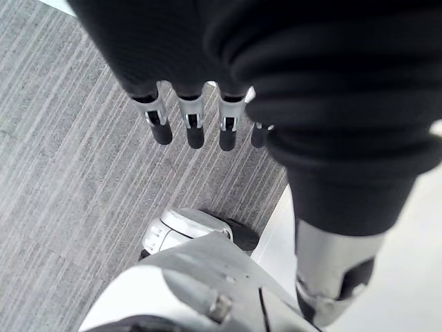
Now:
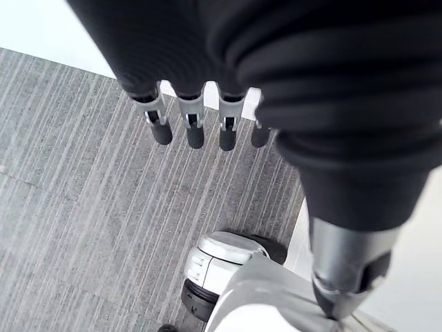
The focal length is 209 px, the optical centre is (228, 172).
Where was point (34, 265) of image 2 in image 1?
[0, 218]
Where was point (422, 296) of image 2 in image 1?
[382, 298]
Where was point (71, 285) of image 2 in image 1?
[37, 243]
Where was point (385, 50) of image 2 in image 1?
on the gripper
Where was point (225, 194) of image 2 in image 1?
[208, 174]
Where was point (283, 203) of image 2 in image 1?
[263, 192]
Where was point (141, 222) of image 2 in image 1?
[117, 190]
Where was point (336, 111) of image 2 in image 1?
on the gripper
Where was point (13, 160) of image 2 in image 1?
out of view
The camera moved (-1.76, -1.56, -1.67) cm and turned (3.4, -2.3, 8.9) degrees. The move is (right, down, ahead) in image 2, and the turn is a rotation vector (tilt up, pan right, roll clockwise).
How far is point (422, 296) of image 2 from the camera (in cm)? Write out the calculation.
In image 1: (382, 298)
Lens distortion: small
With the camera's turn undone = (382, 298) rotated by (-3.4, 2.3, -8.9) degrees = (421, 292)
Disparity in y = 292 - 296 = -4 px, too small to triangulate
Estimated depth ≈ 24.1 cm
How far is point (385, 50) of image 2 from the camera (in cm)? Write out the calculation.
In image 1: it moves with the camera, so can't triangulate
Estimated depth ≈ 4.5 cm
